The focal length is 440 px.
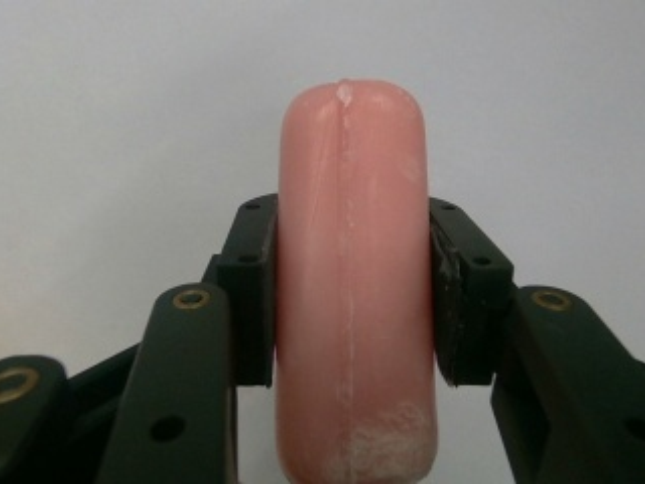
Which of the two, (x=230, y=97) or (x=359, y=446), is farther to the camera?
(x=230, y=97)

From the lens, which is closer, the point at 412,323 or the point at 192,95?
the point at 412,323

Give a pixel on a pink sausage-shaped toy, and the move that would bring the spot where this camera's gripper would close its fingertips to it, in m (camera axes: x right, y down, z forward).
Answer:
[349, 283], offset (0.001, 0.011, -0.036)

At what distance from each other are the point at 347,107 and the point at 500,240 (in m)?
0.140

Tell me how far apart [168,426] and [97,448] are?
0.019m

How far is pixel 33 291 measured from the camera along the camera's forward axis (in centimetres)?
17.9

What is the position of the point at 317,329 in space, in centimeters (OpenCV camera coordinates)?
(-0.1, 1.4, 7.2)

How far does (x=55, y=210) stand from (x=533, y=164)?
0.217 metres

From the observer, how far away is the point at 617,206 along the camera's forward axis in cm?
19.9

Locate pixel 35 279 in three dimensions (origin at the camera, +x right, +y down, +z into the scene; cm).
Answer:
(-12.0, 1.6, 18.1)

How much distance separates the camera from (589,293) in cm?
18.7

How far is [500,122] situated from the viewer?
210 mm

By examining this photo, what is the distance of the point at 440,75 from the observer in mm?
216

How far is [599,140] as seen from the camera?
0.685 feet

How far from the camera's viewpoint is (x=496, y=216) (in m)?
0.196

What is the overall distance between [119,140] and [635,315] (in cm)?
24.0

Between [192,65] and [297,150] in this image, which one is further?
[192,65]

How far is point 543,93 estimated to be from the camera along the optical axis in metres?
0.215
